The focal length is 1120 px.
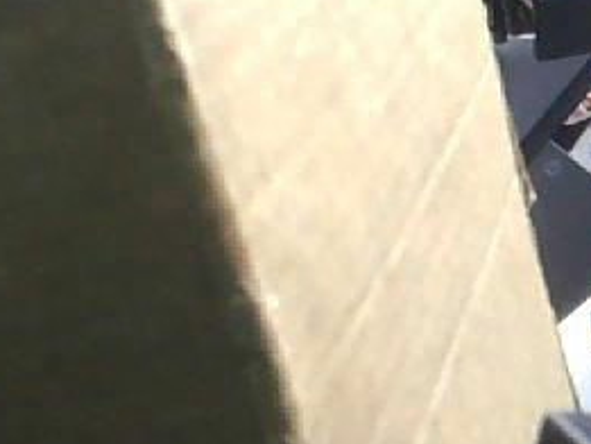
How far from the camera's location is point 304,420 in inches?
4.06

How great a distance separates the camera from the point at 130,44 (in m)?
0.090

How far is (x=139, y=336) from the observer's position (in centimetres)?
9.9

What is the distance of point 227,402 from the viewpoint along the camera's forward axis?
10.0 cm

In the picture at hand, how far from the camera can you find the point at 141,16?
89 millimetres

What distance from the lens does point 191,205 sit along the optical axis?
0.307ft

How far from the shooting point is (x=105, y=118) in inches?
3.63

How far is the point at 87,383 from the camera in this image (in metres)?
0.102

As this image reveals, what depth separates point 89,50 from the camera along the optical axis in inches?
3.56
